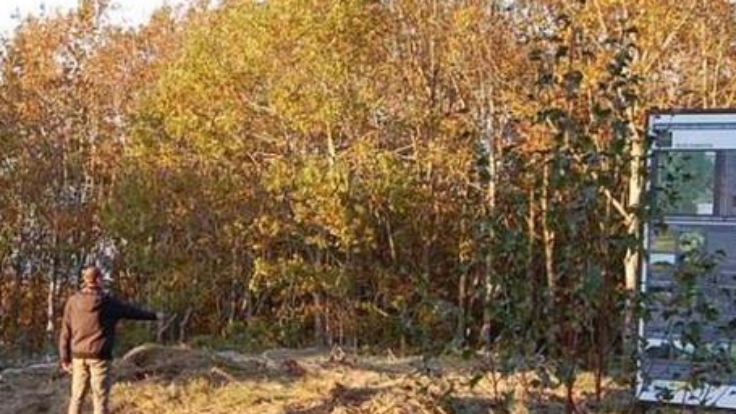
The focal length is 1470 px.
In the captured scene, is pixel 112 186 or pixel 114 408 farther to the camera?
pixel 112 186

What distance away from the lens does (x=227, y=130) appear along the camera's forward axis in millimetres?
36480

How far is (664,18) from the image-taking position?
26.1 metres

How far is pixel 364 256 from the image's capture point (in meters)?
36.3

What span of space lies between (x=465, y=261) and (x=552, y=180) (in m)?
0.89

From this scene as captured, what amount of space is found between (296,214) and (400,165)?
271 centimetres

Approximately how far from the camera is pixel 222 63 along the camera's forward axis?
118 ft

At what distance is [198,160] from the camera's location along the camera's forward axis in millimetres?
38959

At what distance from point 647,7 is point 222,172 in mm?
15444

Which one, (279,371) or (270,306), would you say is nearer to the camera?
(279,371)

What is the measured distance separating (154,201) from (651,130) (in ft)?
106

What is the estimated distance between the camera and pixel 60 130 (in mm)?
46233

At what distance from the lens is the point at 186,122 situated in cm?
3670

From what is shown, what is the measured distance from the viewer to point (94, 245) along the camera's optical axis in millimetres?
45776

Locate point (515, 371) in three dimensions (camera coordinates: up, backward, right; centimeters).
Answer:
(-74, -660, 66)

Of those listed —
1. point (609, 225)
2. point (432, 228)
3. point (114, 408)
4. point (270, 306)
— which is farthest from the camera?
point (270, 306)

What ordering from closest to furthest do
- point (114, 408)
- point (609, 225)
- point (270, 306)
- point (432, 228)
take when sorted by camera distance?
point (609, 225) → point (114, 408) → point (432, 228) → point (270, 306)

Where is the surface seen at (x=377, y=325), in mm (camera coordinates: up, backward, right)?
(-2911, -36095, 241)

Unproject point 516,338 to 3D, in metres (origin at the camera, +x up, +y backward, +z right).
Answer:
(-0.59, -6.55, 0.66)

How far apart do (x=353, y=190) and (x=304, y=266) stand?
2.36 metres

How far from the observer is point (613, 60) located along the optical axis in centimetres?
684

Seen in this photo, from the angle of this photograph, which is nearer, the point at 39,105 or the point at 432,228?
the point at 432,228

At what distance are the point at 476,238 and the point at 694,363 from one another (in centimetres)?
113
